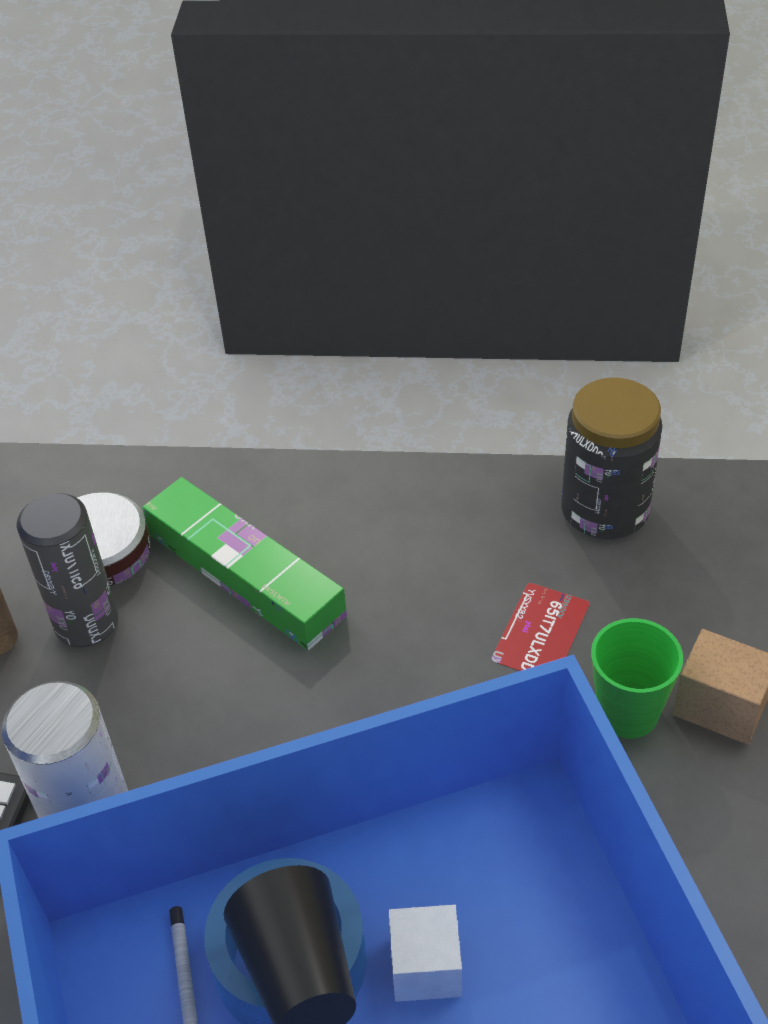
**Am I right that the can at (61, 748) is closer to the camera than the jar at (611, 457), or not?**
Yes.

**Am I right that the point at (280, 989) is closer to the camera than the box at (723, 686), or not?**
Yes.

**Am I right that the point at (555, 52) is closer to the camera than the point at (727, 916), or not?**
No.

